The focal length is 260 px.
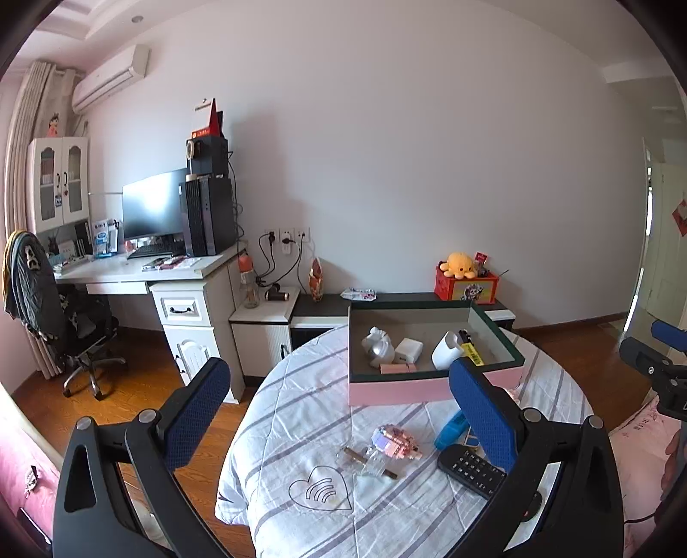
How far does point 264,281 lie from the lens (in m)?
1.525

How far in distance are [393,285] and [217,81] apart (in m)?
1.687

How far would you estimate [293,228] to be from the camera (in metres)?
1.447

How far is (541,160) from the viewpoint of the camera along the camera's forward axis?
124.7 centimetres

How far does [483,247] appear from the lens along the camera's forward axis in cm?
146.1

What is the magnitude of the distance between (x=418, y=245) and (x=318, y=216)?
0.592 metres

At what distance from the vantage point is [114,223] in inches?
54.77

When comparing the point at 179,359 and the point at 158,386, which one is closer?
the point at 179,359

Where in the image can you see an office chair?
(47,300)

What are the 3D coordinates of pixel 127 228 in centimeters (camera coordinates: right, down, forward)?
(-134.4, -35.0, 127.9)

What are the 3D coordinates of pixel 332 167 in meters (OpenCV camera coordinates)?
(-0.025, -0.623, 1.334)

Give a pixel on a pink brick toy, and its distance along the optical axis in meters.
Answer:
(395, 440), 0.252 meters

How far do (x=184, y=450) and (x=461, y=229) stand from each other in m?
1.620

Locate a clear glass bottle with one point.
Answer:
[371, 461]

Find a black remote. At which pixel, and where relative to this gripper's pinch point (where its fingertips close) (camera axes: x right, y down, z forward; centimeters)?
[470, 469], offset (15.2, 17.8, 8.6)

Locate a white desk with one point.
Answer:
(141,275)

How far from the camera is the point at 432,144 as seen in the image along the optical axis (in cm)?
127.6

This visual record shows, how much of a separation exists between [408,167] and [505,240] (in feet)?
2.582

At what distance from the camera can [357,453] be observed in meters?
0.261

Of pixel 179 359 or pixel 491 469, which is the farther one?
pixel 179 359

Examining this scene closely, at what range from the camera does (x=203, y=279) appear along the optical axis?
100.4 centimetres

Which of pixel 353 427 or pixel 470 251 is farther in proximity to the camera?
pixel 470 251
